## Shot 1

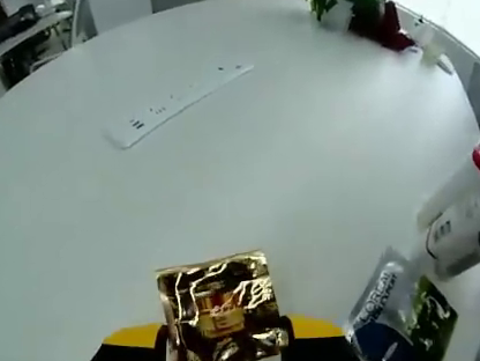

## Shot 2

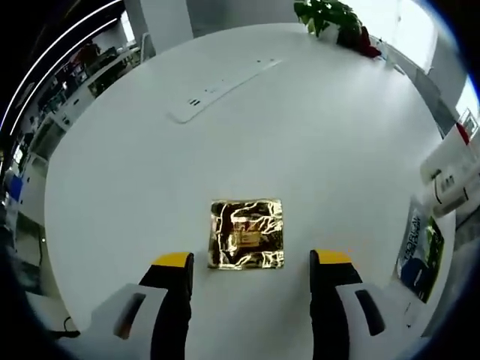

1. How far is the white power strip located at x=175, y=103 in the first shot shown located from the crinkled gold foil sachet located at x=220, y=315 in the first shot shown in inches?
12.7 inches
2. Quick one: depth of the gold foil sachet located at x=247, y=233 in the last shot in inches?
5.2 inches
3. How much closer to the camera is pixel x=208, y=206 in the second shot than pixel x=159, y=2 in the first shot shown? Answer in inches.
90.9 inches
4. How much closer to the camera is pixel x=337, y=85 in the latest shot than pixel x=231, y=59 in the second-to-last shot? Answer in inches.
8.7 inches
